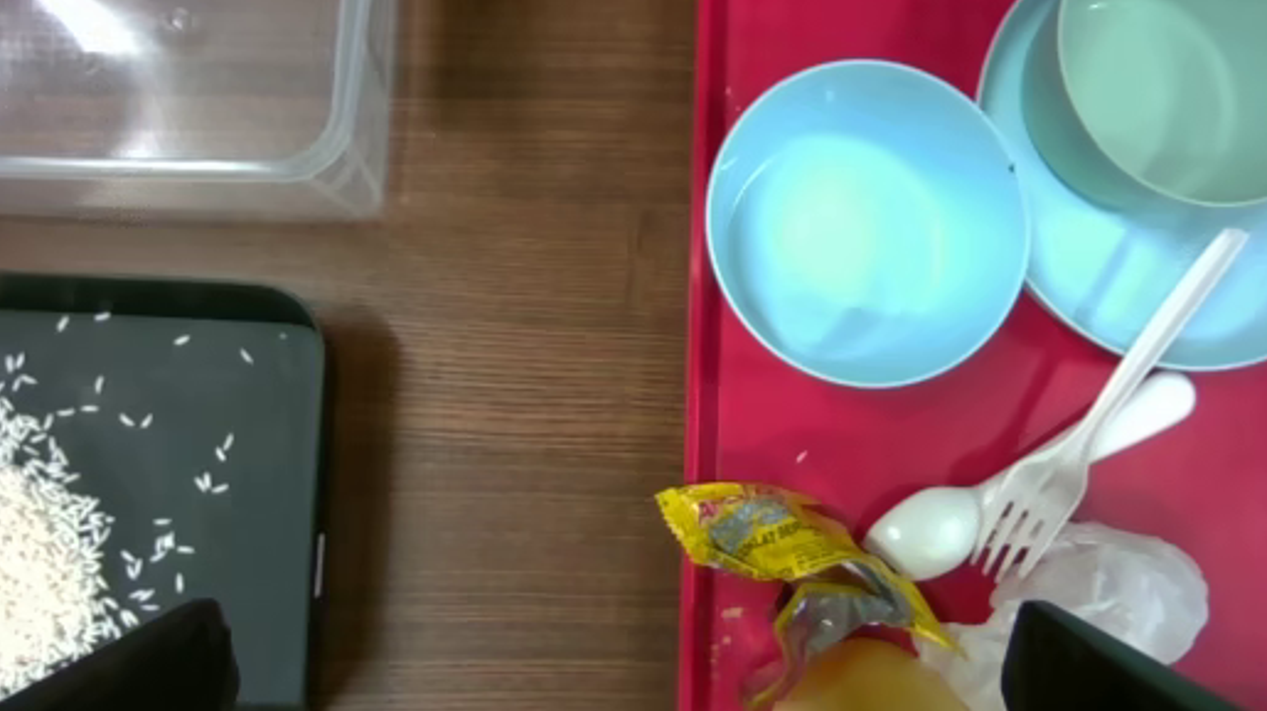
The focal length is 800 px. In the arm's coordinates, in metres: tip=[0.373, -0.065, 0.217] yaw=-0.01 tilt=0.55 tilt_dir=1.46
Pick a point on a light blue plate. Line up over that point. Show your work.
Light blue plate: pixel (1108, 257)
Where the gripper would land: (587, 496)
Gap right in the image ≈ 0.217 m
Gap up in the image ≈ 0.102 m
Image right, in the arm's axes = (cos(yaw), sin(yaw)) = (cos(-0.01), sin(-0.01)) = (1.000, -0.010)
Image up, in the arm's axes = (-sin(yaw), cos(yaw)) = (0.010, 1.000)
Move = gap right × image right + gap up × image up = 0.217 × (1.000, -0.010) + 0.102 × (0.010, 1.000) = (0.218, 0.100) m
New position = tip + move = (0.373, -0.065) + (0.218, 0.100) = (0.591, 0.035) m
Length of the move = √(0.218² + 0.100²) = 0.240 m
Lined up before moving (within 0.02 m)? 0.240 ≥ 0.02, so no
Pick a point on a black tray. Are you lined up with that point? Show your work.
Black tray: pixel (212, 394)
Where the gripper would land: (587, 496)
Gap right in the image ≈ -0.147 m
Gap up in the image ≈ 0.038 m
Image right, in the arm's axes = (cos(yaw), sin(yaw)) = (cos(-0.01), sin(-0.01)) = (1.000, -0.010)
Image up, in the arm's axes = (-sin(yaw), cos(yaw)) = (0.010, 1.000)
Move = gap right × image right + gap up × image up = -0.147 × (1.000, -0.010) + 0.038 × (0.010, 1.000) = (-0.147, 0.039) m
New position = tip + move = (0.373, -0.065) + (-0.147, 0.039) = (0.226, -0.026) m
Length of the move = √((-0.147)² + 0.039²) = 0.152 m
Lined up (within 0.02 m)? 0.152 ≥ 0.02, so no
